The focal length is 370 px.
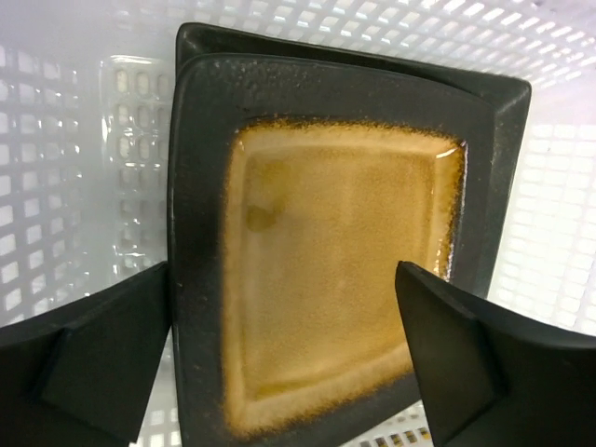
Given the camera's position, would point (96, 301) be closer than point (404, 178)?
Yes

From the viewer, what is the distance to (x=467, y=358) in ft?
0.28

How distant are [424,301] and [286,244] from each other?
66mm

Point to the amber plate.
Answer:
[335, 270]

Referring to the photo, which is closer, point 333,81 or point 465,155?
point 333,81

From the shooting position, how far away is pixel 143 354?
0.12 meters

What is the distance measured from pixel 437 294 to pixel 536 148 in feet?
0.65

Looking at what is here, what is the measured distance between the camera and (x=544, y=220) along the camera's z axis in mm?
244

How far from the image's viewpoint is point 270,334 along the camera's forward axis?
0.548 feet

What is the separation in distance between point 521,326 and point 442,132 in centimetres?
12.2

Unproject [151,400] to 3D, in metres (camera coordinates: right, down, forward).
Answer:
(-0.085, 0.098, 0.206)

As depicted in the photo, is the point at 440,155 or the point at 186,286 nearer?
the point at 186,286

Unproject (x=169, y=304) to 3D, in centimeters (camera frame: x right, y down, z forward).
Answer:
(-5.0, 2.9, 13.9)

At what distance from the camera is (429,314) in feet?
0.37

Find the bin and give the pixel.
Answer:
(56,186)

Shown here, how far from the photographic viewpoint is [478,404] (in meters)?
0.08

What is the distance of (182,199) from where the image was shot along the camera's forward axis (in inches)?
5.13

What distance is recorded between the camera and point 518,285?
10.18 inches

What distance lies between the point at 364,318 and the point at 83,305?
13.4 cm
